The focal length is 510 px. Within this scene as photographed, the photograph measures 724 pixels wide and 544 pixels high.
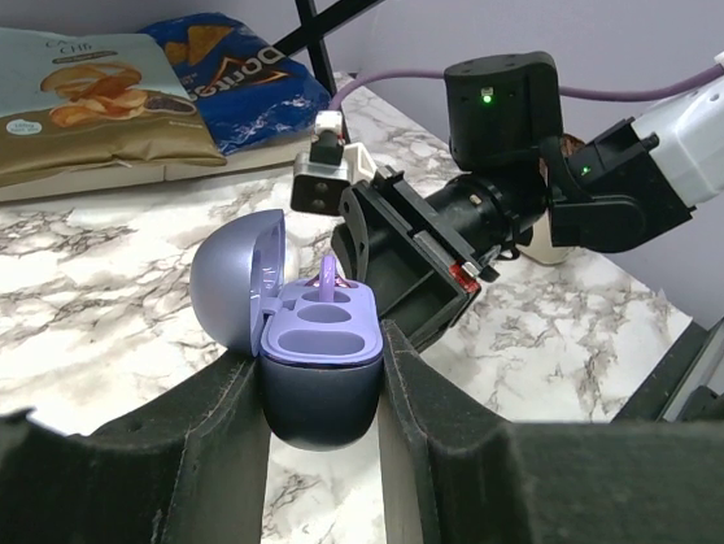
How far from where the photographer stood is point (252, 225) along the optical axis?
0.116m

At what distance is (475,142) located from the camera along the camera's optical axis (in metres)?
0.328

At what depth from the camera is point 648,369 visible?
1.777 feet

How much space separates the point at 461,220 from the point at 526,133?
2.70 inches

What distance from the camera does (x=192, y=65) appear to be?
60.8 centimetres

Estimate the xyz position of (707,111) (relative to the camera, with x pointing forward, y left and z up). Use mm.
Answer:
(290, -197, 92)

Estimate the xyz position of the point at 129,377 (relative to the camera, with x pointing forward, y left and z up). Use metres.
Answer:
(0.333, 0.155, -0.070)

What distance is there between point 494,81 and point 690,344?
0.488 m

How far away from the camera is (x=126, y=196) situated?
0.472 m

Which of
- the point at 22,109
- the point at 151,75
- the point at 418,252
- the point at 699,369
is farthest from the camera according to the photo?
the point at 699,369

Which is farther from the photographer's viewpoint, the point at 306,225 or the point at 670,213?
the point at 306,225

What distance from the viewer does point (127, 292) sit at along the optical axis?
0.386 m

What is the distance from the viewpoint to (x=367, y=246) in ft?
0.971

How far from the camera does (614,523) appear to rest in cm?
3.0

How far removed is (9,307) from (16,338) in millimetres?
30

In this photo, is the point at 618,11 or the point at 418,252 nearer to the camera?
the point at 418,252

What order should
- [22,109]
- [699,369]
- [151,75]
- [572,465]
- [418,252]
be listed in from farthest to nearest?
1. [699,369]
2. [151,75]
3. [22,109]
4. [418,252]
5. [572,465]

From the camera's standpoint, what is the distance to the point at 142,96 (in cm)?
48.9

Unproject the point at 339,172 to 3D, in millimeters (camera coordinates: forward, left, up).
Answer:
(351, 16, 69)

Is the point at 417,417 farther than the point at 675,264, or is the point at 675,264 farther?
the point at 675,264

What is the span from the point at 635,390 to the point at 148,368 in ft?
1.479

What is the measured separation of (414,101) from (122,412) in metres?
0.763

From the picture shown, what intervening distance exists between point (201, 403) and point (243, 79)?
565mm
